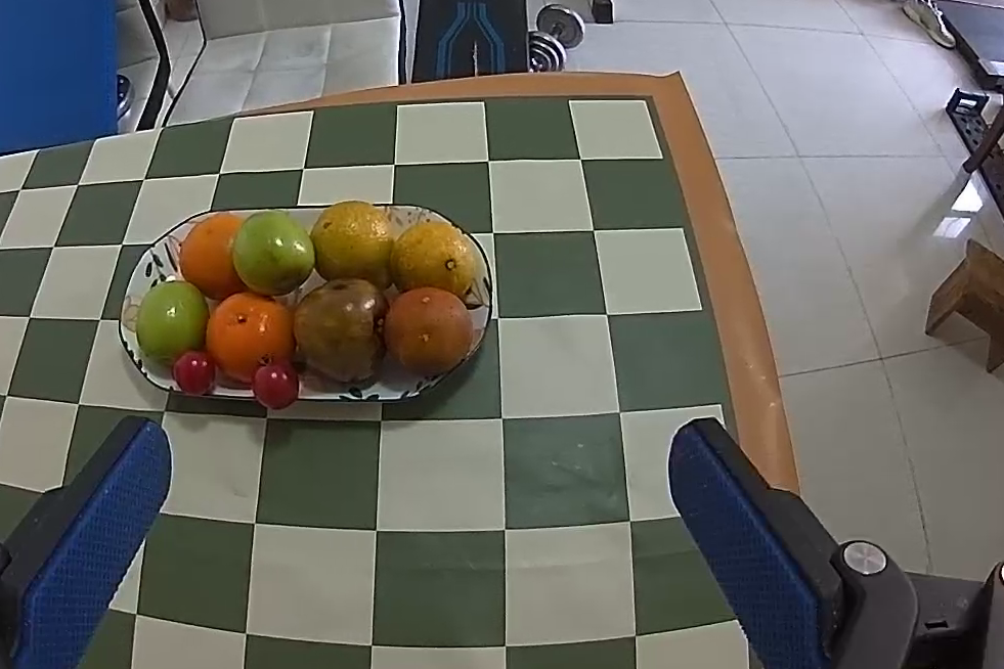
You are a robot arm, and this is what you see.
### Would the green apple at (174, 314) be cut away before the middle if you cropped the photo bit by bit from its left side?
yes

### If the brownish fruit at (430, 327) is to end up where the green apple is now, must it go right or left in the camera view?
left

